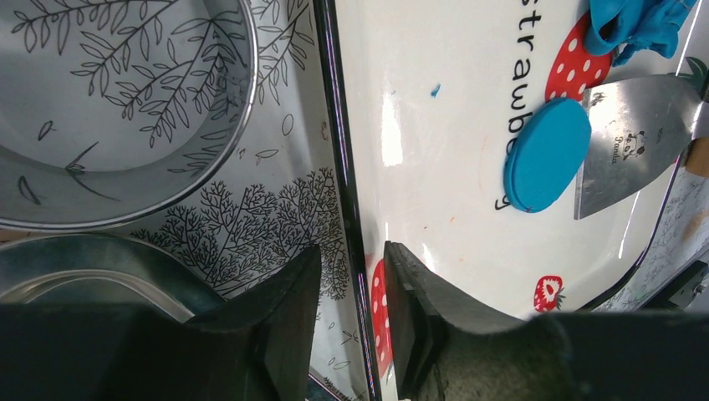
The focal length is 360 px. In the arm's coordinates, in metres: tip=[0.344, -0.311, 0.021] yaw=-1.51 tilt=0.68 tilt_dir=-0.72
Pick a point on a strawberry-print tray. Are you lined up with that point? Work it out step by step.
Strawberry-print tray: pixel (451, 73)
Where the gripper would land if lowered vertically: (349, 247)
Error right in the picture ≈ 0.048 m
Error up in the picture ≈ 0.068 m
Picture right, in the arm's axes = (cos(yaw), sin(yaw)) = (cos(-1.51), sin(-1.51)) = (0.061, -0.998)
Picture up, in the arm's axes = (-sin(yaw), cos(yaw)) = (0.998, 0.061)
Move = error right × picture right + error up × picture up = 0.048 × (0.061, -0.998) + 0.068 × (0.998, 0.061) = (0.071, -0.044) m
Target = tip + move = (0.344, -0.311) + (0.071, -0.044) = (0.415, -0.355) m
Distance to move = √(0.071² + (-0.044)²) = 0.084 m
Lined up (within 0.02 m)? 0.084 ≥ 0.02, so no
